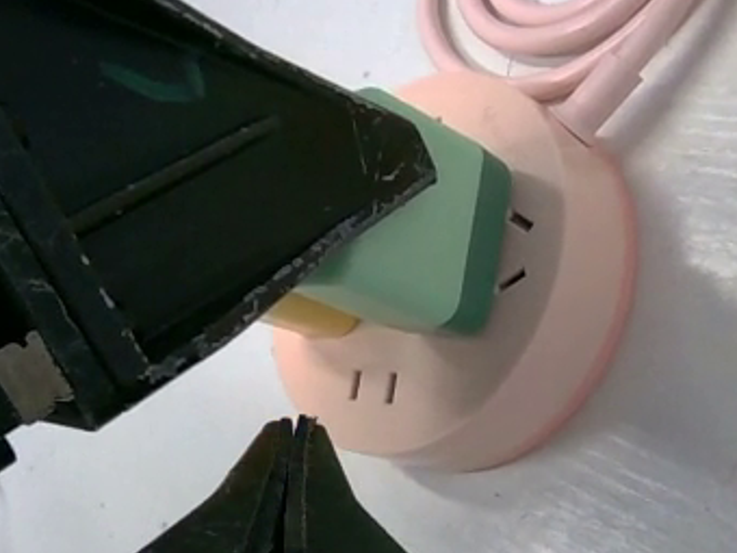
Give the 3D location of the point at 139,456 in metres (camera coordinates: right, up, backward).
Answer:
(-0.093, -0.073, -0.336)

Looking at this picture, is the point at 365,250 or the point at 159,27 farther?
the point at 365,250

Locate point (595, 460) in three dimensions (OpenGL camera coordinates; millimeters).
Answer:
(52, -42, -194)

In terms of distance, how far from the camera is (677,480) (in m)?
0.18

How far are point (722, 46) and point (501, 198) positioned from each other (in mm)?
64

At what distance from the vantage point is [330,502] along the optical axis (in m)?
0.10

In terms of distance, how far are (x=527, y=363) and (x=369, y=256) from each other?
4.4 cm

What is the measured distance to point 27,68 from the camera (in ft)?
0.38

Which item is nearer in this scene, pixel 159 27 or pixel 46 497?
pixel 159 27

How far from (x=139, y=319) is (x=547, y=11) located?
16.5 centimetres

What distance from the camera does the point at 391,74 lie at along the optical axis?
28.7 centimetres

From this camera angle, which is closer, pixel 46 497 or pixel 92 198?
pixel 92 198

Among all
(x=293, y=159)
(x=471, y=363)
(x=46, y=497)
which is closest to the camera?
(x=293, y=159)

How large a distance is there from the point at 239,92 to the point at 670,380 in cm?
11.2

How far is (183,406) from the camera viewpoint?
32.3 cm

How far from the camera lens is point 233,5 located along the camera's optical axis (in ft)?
1.24

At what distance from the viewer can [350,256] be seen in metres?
0.16

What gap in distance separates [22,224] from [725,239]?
14.8 centimetres

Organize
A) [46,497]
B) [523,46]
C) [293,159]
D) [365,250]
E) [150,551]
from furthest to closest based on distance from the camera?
1. [46,497]
2. [523,46]
3. [365,250]
4. [293,159]
5. [150,551]

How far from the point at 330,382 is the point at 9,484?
272 mm

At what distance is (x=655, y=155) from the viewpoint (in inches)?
8.13

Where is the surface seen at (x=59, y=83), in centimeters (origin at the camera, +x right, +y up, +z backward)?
(-4.3, 2.7, -11.9)

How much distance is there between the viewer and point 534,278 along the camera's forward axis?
7.31 inches
